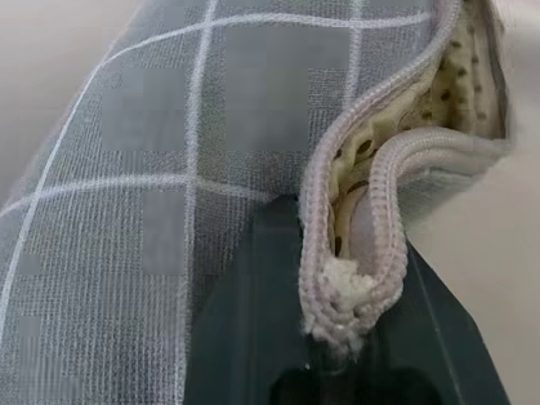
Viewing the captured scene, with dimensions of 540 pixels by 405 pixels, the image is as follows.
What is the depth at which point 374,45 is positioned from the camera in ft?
0.344

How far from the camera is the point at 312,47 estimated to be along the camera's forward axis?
0.108 metres

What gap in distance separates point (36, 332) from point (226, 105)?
0.181ft

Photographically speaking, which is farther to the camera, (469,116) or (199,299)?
(469,116)

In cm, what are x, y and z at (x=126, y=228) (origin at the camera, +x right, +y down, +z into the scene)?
(-2.5, 0.5, 8.9)

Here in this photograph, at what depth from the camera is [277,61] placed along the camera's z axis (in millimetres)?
109

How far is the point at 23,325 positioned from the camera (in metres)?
0.083

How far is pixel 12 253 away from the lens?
0.299 feet

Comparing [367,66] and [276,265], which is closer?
[276,265]

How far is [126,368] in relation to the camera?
8.0 centimetres

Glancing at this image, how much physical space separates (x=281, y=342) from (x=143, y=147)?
57mm

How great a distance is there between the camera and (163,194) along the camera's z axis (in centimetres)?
9.3

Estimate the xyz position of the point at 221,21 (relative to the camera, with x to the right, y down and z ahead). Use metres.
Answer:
(-0.012, -0.043, 0.119)

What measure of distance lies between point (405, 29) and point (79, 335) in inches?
3.42

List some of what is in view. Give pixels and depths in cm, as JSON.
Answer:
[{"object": "pouch", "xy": [240, 158], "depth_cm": 9.6}]

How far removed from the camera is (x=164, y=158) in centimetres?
9.8

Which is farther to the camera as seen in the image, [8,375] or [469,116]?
[469,116]
